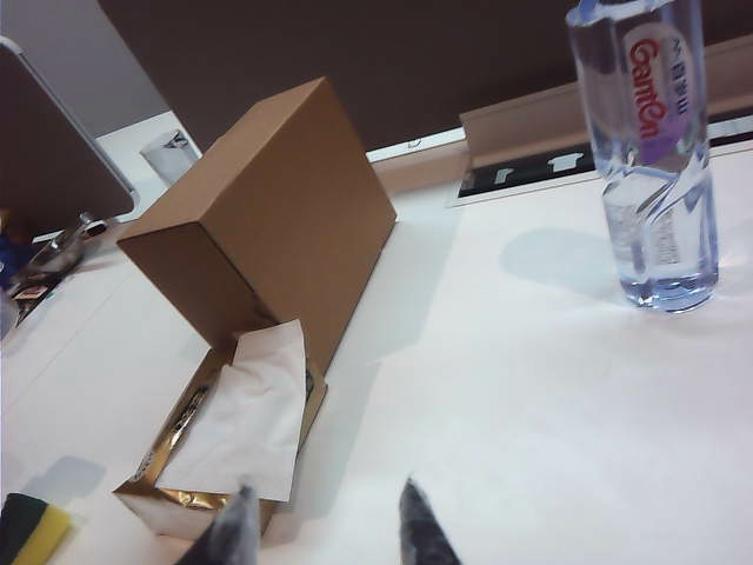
1. For the TCP to reach the bottle seen at 637,47, what translation is needed in the TCP frame? (Unit: mm) Leave out the unit. Use signs: + is right and up and forward.
127, 42, 220
2. In this wrist-cam shot, is the box seen at 267,236 on the left or the right side of the fingers?
left
3. Teleop check — nudging the hand 580 millimetres forward, would it still be short of the box seen at 267,236?
no
